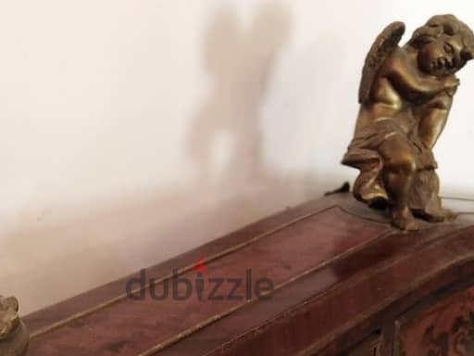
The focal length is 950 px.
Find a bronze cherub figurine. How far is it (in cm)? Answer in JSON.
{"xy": [406, 117], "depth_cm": 69.0}
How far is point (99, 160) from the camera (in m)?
0.687
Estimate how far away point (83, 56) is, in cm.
65.1
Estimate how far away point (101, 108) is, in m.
0.674
